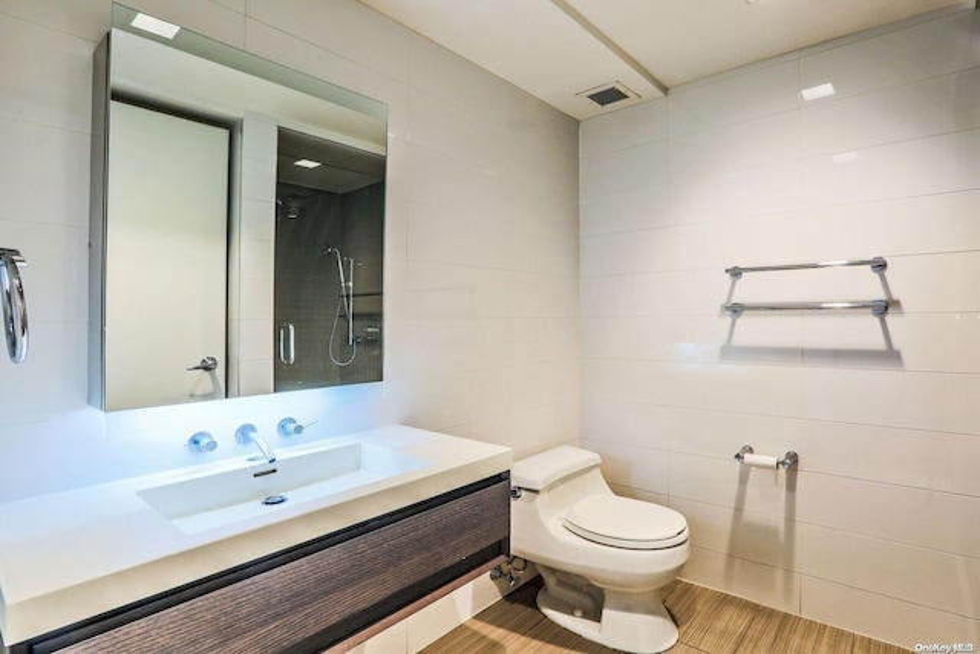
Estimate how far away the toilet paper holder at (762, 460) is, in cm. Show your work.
Edges: (734, 455), (798, 462)
Actual size ~ 26.1 cm
Size in pixels = sqrt((798 - 734)**2 + (462 - 455)**2) = 64 px
Focal length ~ 530 px
Depth = focal length * actual size / size in pixels = 530 * 26.1 / 64 = 216.1 cm
